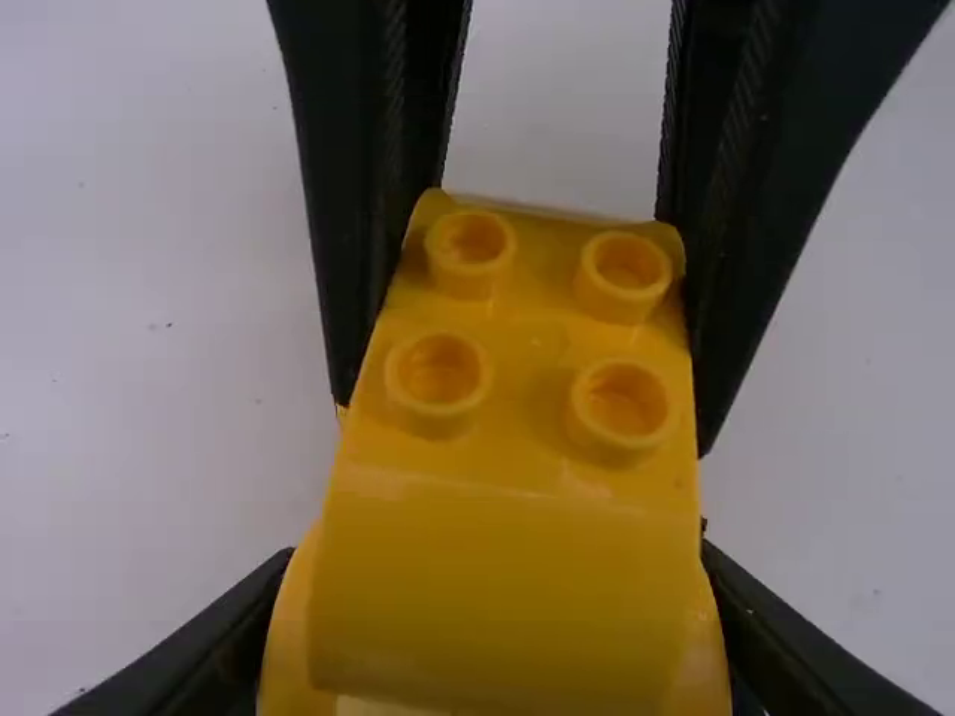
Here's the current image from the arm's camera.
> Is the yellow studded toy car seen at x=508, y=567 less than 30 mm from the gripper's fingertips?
nope
